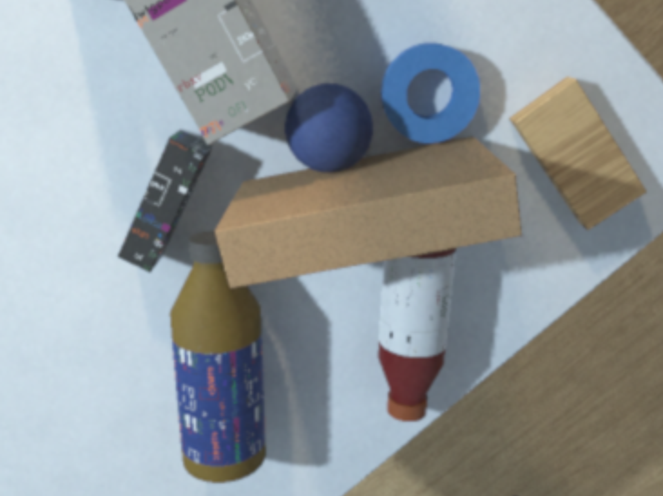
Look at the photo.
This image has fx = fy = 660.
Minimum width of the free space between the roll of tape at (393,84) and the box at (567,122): 2.7 cm
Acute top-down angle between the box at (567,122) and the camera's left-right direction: 53 degrees
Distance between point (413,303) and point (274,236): 13.0 cm
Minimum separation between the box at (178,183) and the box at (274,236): 2.9 cm
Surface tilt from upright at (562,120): 90 degrees
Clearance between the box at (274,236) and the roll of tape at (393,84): 0.4 cm
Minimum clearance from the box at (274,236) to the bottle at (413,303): 0.9 cm
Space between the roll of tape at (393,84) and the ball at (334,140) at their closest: 1.0 cm
